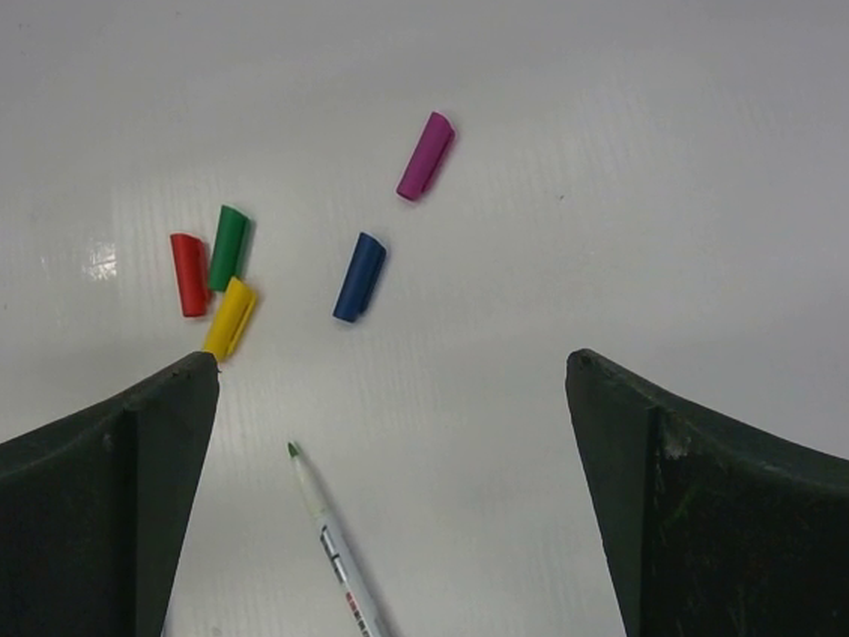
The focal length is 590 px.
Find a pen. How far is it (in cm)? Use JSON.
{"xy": [362, 607], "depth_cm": 25.4}
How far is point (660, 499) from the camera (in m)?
0.098
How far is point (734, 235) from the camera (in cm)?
25.8
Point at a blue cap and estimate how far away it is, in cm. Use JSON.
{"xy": [370, 254], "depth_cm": 27.5}
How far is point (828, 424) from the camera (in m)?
0.242
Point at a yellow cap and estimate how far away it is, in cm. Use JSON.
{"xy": [239, 301], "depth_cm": 28.3}
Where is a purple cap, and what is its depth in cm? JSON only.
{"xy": [436, 138], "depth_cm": 27.6}
